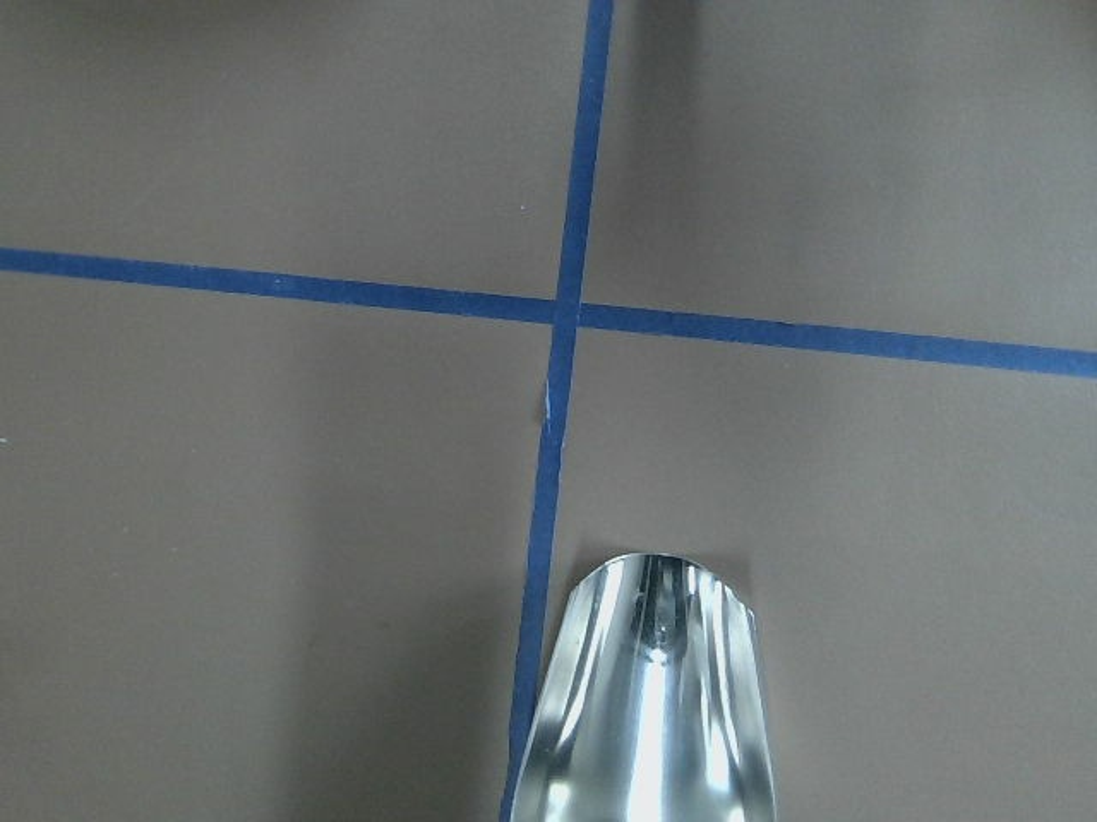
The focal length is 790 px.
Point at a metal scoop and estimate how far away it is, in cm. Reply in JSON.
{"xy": [648, 723], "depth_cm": 30.5}
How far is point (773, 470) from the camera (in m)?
0.322
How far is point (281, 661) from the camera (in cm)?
34.1
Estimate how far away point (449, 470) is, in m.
0.333
